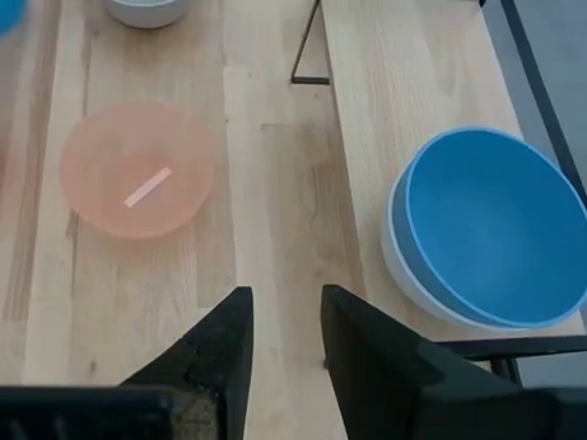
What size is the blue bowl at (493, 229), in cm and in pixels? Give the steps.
Physical size ≈ 14.8 cm
Edge pixels: (417, 153), (575, 311)
Size in the image = √((575 - 417)² + (311 - 153)²) = 223 px
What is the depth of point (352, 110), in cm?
41.7
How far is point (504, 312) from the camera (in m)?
0.30
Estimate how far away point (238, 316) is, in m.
0.08
